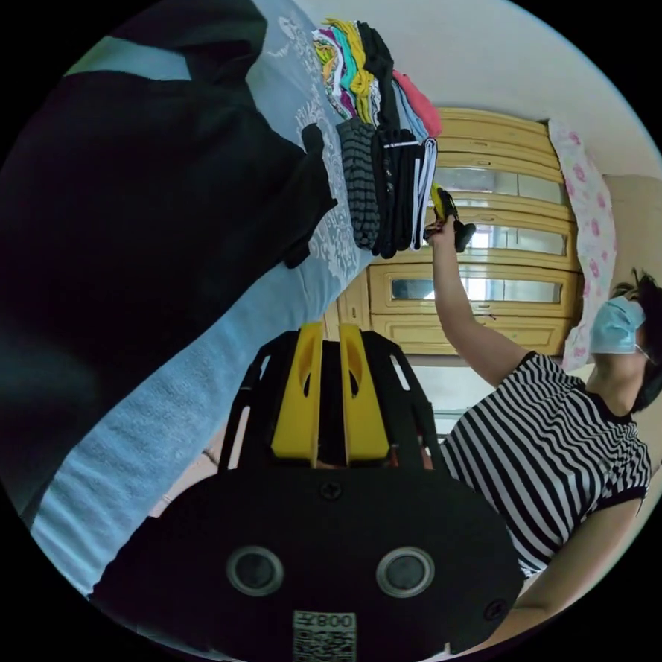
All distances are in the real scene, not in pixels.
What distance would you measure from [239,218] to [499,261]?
1.584 meters

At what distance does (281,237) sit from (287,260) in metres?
0.028

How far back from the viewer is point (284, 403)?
0.253 ft

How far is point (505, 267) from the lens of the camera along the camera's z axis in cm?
109.7

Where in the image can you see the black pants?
[134, 214]

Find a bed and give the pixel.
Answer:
[156,446]

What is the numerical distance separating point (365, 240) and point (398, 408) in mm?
553

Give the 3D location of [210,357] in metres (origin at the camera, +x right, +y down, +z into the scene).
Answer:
(-0.092, 0.020, 0.143)

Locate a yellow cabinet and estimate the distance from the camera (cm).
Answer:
(505,270), 110.6 cm

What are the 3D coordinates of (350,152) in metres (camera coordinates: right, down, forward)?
(0.050, -0.471, 0.433)

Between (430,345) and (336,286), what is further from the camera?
(430,345)

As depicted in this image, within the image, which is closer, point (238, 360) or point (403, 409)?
point (403, 409)

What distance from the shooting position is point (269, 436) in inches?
2.57

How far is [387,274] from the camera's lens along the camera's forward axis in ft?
4.652

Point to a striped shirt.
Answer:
(543, 460)

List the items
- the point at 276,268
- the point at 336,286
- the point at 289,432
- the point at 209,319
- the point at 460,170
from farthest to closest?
the point at 460,170 > the point at 336,286 > the point at 276,268 > the point at 209,319 > the point at 289,432

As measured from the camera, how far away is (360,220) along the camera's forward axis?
519mm

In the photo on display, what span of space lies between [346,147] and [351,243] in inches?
10.93

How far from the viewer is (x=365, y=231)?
534 millimetres

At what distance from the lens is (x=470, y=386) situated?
1519 millimetres

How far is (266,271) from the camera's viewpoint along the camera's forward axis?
0.667ft
